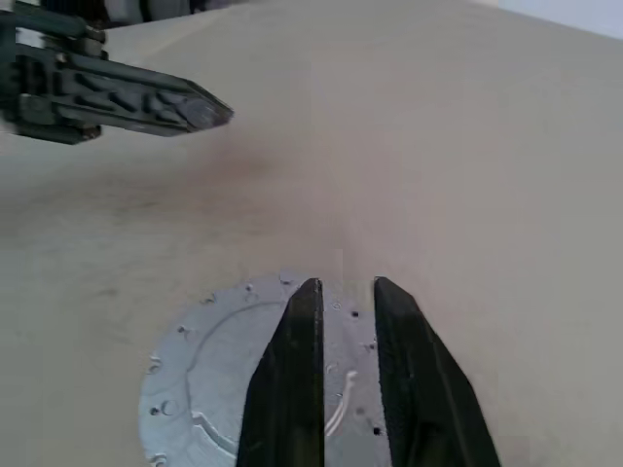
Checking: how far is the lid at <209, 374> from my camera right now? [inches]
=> roughly 5.4 in
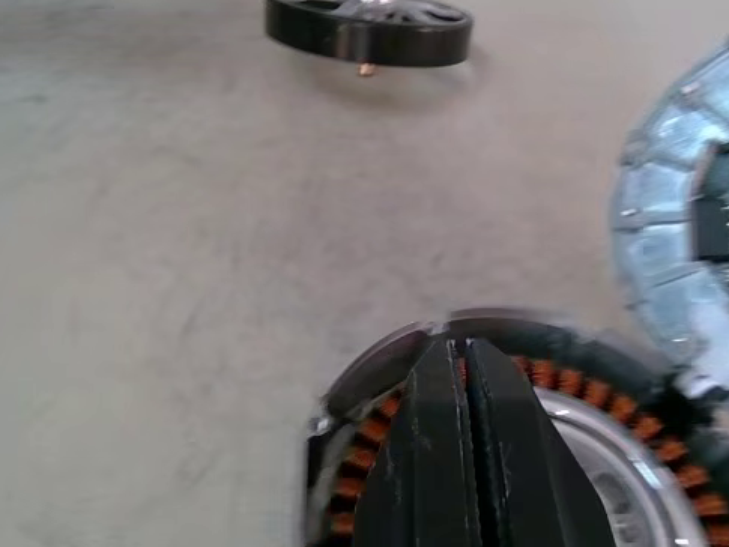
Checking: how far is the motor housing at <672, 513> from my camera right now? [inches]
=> roughly 3.5 in
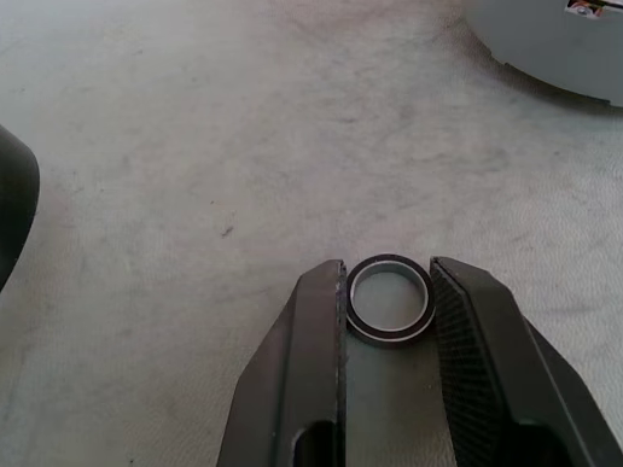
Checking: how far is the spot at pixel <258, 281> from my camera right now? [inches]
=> roughly 4.5 in
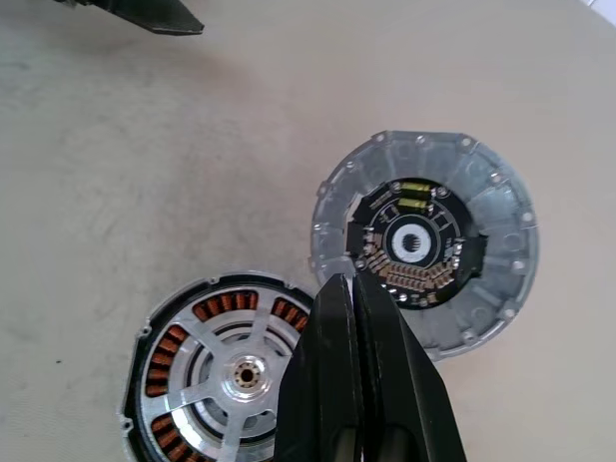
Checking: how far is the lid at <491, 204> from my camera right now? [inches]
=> roughly 5.1 in
